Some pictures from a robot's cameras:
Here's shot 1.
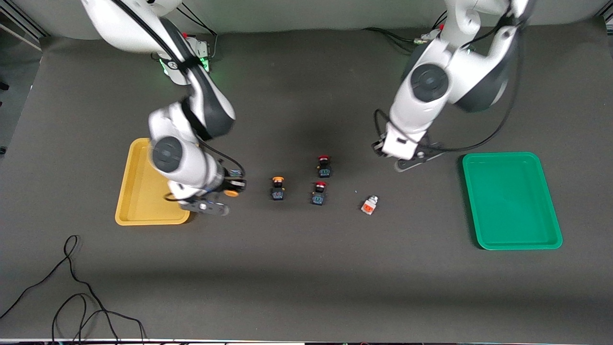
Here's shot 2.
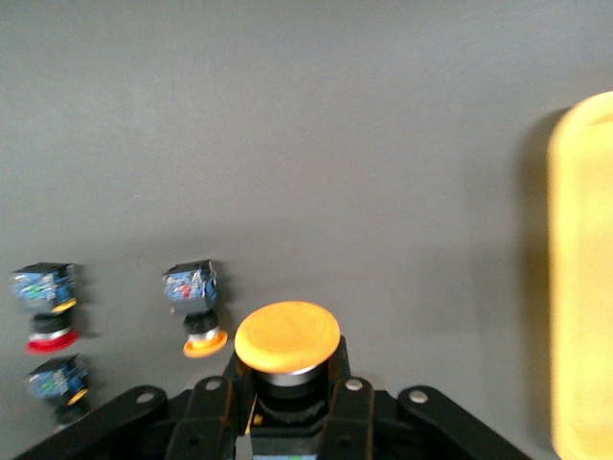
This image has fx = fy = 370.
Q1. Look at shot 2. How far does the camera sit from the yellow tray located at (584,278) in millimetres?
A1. 313 mm

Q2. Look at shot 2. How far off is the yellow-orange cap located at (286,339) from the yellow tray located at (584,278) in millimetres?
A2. 302 mm

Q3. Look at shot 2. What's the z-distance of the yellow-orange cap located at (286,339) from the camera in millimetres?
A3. 134 mm

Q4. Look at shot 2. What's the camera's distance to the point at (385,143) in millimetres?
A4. 300 mm

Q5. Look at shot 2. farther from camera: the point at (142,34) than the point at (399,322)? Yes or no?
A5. No

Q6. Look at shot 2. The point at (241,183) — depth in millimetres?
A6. 318 mm

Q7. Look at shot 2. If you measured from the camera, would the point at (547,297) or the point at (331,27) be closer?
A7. The point at (331,27)

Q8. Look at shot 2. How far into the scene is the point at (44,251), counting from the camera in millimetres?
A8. 349 mm

